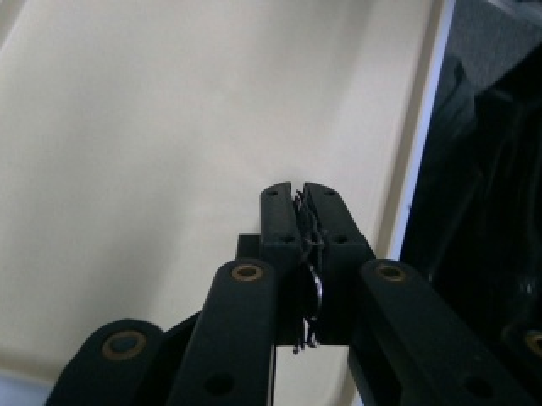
Operator: Roughly how much farther back than the surface at x=187, y=176 is the surface at x=434, y=166?
Robot: 3.1 in
Operator: Can you measure the surface at x=309, y=73 to the surface at x=332, y=65?
Robot: 0.8 in
Operator: What's the distance between the surface at x=107, y=285 and the surface at x=434, y=166?
Robot: 10.1 in
Operator: Is the distance from the camera to the surface at x=156, y=76 smaller than the distance from the camera to the surface at x=332, y=65?
Robot: yes
Operator: Depth of the surface at x=309, y=73 from the viewer?
Robot: 10.1 in
Operator: Tell me how far into the scene the surface at x=107, y=285 sits, measured from the camera.
Robot: 7.9 in
